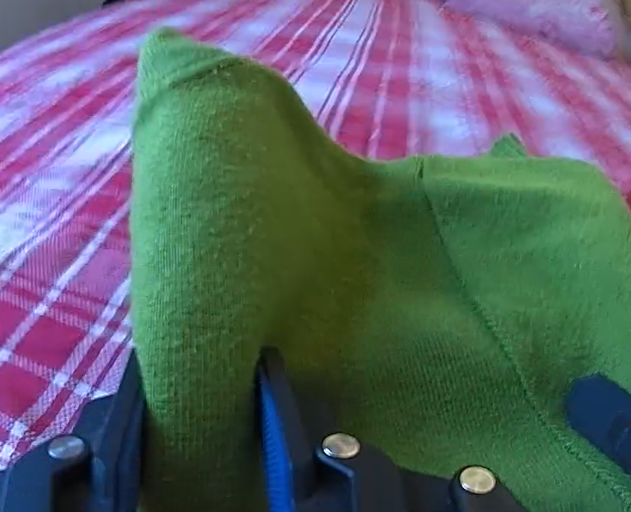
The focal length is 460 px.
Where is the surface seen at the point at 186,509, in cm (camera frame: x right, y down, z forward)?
(-2.5, 5.5, 8.4)

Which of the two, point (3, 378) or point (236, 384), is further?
point (3, 378)

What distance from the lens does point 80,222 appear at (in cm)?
26.5

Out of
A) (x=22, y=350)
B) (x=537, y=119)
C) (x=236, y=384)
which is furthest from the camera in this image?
(x=537, y=119)

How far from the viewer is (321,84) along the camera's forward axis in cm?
50.5

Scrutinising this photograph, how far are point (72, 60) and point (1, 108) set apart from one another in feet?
0.59

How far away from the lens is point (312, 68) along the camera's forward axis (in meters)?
0.55

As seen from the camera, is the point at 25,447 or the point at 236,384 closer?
the point at 236,384

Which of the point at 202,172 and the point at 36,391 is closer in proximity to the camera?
the point at 202,172

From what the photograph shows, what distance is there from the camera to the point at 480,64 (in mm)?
684

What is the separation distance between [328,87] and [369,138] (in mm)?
129

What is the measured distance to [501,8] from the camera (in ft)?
3.60

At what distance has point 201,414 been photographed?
93mm

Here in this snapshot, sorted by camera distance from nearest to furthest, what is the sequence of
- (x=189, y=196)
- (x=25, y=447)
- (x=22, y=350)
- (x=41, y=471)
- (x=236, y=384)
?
(x=41, y=471)
(x=236, y=384)
(x=189, y=196)
(x=25, y=447)
(x=22, y=350)

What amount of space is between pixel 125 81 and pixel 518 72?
2.063 feet

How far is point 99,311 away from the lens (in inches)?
8.39

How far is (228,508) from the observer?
8.8 cm

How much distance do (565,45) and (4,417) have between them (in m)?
1.41

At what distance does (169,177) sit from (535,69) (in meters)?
0.83

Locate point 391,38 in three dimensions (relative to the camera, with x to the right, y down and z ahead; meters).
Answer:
(0.151, -0.377, 0.736)

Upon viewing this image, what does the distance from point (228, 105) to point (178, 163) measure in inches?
1.18

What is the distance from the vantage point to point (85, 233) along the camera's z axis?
0.843 feet

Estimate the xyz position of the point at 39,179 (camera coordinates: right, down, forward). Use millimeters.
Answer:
(-209, -59, 299)
